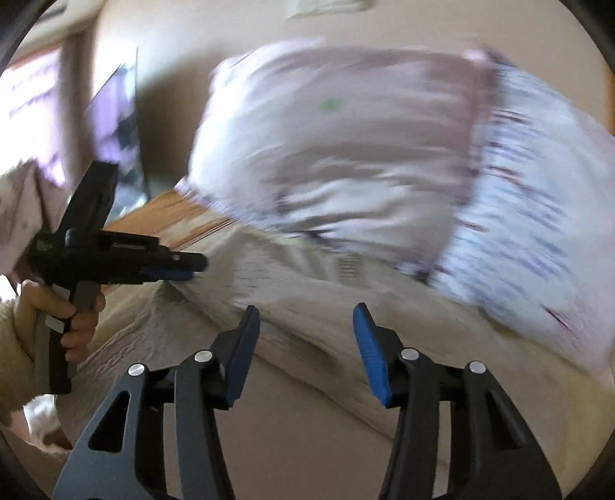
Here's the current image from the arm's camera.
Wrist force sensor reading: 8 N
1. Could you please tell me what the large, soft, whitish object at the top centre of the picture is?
A pillow
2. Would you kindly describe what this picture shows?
Two black gripper jaws are open in front of a beige cloth on a bed with pale pillows, while a hand at the left holds another black gripper.
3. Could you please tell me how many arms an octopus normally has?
An octopus normally has eight arms.
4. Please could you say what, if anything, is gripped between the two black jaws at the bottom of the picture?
Nothing, the jaws are open
5. Report the point-to-point distance between the surface at column 266, row 62 and the point seen at column 307, row 307. In inches, please. Just the number.
14.1
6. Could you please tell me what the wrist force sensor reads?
The wrist force sensor reads 8 N.
